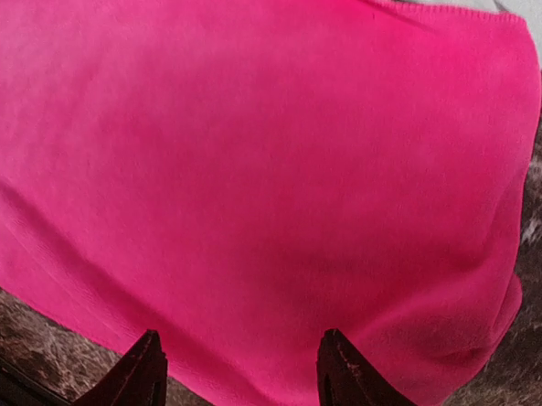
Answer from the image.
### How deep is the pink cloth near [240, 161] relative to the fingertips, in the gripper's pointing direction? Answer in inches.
3in.

